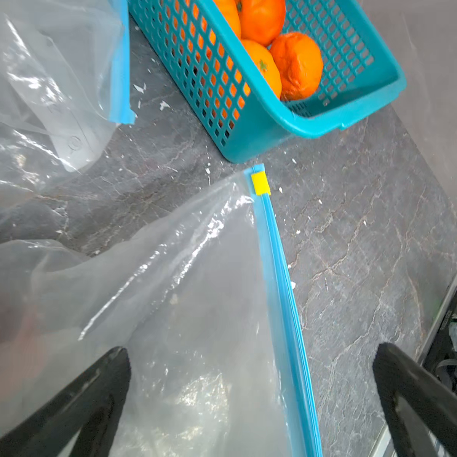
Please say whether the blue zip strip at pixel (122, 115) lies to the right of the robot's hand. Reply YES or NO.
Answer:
NO
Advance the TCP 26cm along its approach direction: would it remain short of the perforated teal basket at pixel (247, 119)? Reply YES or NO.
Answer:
NO
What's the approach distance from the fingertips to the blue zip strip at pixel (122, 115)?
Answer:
114mm
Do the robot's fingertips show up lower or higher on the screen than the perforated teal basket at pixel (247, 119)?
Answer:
lower
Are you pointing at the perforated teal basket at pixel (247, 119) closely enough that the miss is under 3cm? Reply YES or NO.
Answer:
NO
